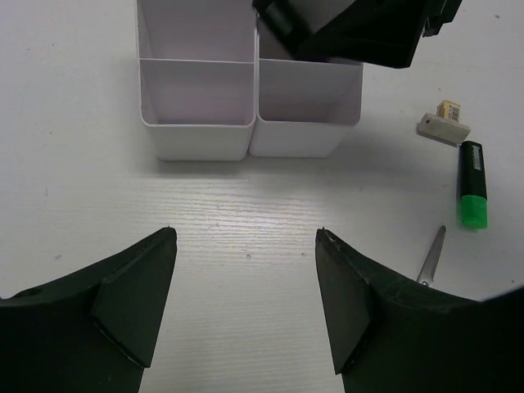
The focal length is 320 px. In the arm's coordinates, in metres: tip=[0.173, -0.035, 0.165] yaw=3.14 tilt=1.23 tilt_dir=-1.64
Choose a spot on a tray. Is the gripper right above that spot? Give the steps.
Tray: at (246, 135)
Where the gripper would land: (220, 274)
Offset right in the picture ≈ 0.014 m
Offset up in the picture ≈ 0.112 m
Picture right, in the arm's axes = (cos(yaw), sin(yaw)) = (cos(3.14), sin(3.14)) = (-1.000, 0.002)
Picture up, in the arm's axes = (-sin(yaw), cos(yaw)) = (-0.002, -1.000)
Move = offset right · picture right + offset up · picture up = 0.014 · (-1.000, 0.002) + 0.112 · (-0.002, -1.000) = (-0.014, -0.112) m
Target = tip + move = (0.173, -0.035) + (-0.014, -0.112) = (0.159, -0.147) m
Length of the move = √((-0.014)² + (-0.112)²) = 0.113 m
Lined up (within 0.02 m)? 0.113 ≥ 0.02, so no
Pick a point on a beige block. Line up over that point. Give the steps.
Beige block: at (444, 126)
Where the gripper would land: (220, 274)
Offset right in the picture ≈ 0.248 m
Offset up in the picture ≈ 0.169 m
Picture right, in the arm's axes = (cos(yaw), sin(yaw)) = (cos(3.14), sin(3.14)) = (-1.000, 0.002)
Picture up, in the arm's axes = (-sin(yaw), cos(yaw)) = (-0.002, -1.000)
Move = offset right · picture right + offset up · picture up = 0.248 · (-1.000, 0.002) + 0.169 · (-0.002, -1.000) = (-0.248, -0.169) m
Target = tip + move = (0.173, -0.035) + (-0.248, -0.169) = (-0.075, -0.204) m
Length of the move = √((-0.248)² + (-0.169)²) = 0.300 m
Lined up before moving (within 0.02 m)? 0.300 ≥ 0.02, so no
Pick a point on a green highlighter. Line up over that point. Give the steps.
Green highlighter: at (472, 184)
Where the gripper would land: (220, 274)
Offset right in the picture ≈ 0.271 m
Offset up in the picture ≈ 0.100 m
Picture right, in the arm's axes = (cos(yaw), sin(yaw)) = (cos(3.14), sin(3.14)) = (-1.000, 0.002)
Picture up, in the arm's axes = (-sin(yaw), cos(yaw)) = (-0.002, -1.000)
Move = offset right · picture right + offset up · picture up = 0.271 · (-1.000, 0.002) + 0.100 · (-0.002, -1.000) = (-0.271, -0.099) m
Target = tip + move = (0.173, -0.035) + (-0.271, -0.099) = (-0.098, -0.134) m
Length of the move = √((-0.271)² + (-0.099)²) = 0.289 m
Lined up before moving (within 0.02 m)? 0.289 ≥ 0.02, so no
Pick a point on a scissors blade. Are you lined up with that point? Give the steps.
Scissors blade: at (431, 255)
Where the gripper would land: (220, 274)
Offset right in the picture ≈ 0.217 m
Offset up in the picture ≈ 0.022 m
Picture right, in the arm's axes = (cos(yaw), sin(yaw)) = (cos(3.14), sin(3.14)) = (-1.000, 0.002)
Picture up, in the arm's axes = (-sin(yaw), cos(yaw)) = (-0.002, -1.000)
Move = offset right · picture right + offset up · picture up = 0.217 · (-1.000, 0.002) + 0.022 · (-0.002, -1.000) = (-0.217, -0.022) m
Target = tip + move = (0.173, -0.035) + (-0.217, -0.022) = (-0.044, -0.057) m
Length of the move = √((-0.217)² + (-0.022)²) = 0.218 m
Lined up (within 0.02 m)? 0.218 ≥ 0.02, so no
